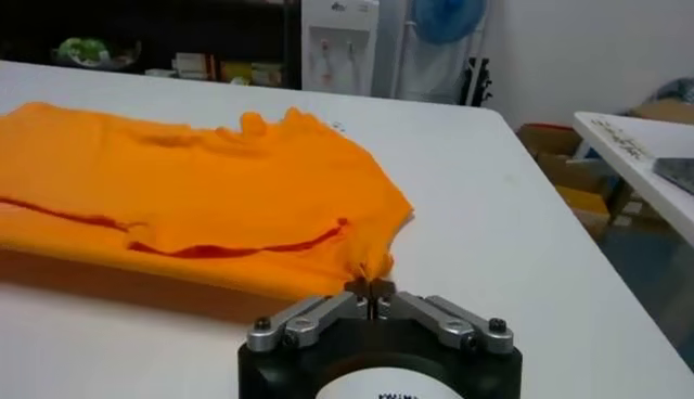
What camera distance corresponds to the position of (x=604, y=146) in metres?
0.442

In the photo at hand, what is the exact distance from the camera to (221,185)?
14.13 inches

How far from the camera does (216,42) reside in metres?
1.761

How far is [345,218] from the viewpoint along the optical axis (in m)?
0.328

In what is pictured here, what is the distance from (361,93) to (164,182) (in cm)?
126.9

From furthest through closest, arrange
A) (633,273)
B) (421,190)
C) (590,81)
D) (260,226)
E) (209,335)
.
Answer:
1. (590,81)
2. (633,273)
3. (421,190)
4. (260,226)
5. (209,335)

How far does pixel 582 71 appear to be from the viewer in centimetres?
174.0

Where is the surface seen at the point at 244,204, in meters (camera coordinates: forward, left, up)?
(0.334, 0.100, -0.003)

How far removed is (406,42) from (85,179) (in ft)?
5.167

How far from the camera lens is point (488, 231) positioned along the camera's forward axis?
344mm

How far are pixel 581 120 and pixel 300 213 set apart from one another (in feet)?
1.448

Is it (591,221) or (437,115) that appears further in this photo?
(591,221)

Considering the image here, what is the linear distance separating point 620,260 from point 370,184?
5.185 ft

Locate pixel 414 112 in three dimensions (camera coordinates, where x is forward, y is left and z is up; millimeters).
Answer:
(605, -109, 151)

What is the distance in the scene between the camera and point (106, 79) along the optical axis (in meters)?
0.643

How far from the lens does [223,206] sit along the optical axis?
1.077ft

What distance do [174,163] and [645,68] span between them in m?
2.183

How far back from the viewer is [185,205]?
32.6 cm

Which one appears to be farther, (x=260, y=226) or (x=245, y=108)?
(x=245, y=108)

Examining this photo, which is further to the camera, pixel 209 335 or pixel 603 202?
pixel 603 202

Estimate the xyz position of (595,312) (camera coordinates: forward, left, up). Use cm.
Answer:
(26.8, -18.6, -8.5)

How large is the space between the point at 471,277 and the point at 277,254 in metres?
0.159

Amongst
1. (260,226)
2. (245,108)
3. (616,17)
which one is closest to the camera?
(260,226)
